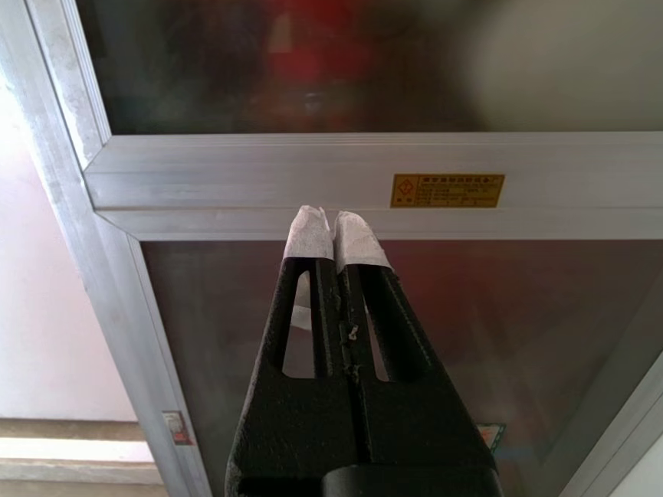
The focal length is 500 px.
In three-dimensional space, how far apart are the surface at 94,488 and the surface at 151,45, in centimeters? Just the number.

110.8

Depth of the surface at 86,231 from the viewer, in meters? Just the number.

0.427

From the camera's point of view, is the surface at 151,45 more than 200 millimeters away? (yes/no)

Yes.

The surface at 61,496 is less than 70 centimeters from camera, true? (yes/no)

No.

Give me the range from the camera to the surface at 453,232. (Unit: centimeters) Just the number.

42.7

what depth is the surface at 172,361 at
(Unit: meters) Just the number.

0.542

